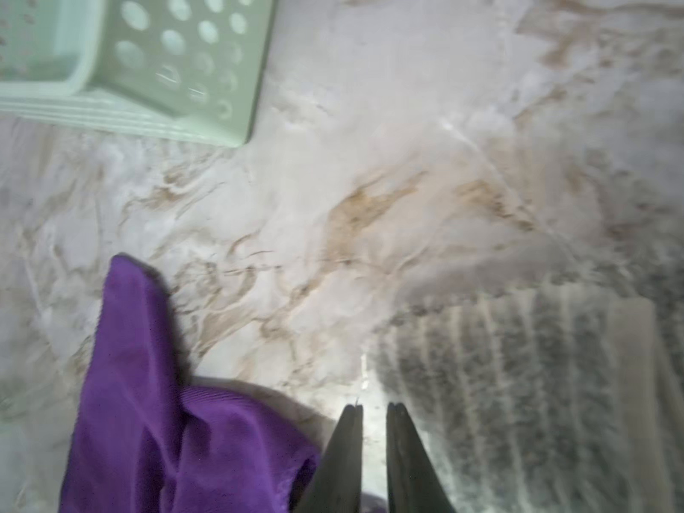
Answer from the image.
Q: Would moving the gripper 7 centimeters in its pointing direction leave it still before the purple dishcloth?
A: No.
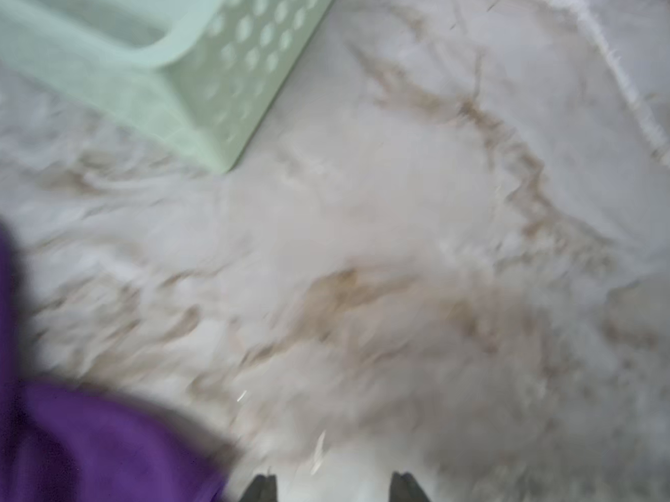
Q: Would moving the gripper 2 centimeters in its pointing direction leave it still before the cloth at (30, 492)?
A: Yes.
